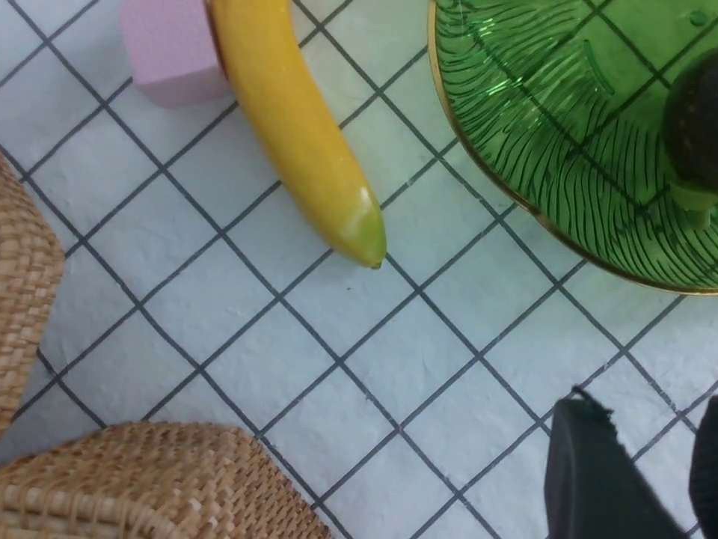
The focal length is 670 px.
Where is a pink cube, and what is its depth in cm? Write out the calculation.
Pixel: (170, 48)
Edges: (129, 60), (213, 37)
Apparent size = √((213 - 129)² + (60 - 37)²) = 87 px
Real size ≈ 3.7 cm
Distance from the camera = focal length · real size / apparent size = 670 · 3.7 / 87 = 28.5 cm
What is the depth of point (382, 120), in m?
0.31
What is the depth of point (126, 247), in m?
0.31
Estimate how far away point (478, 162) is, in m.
0.27
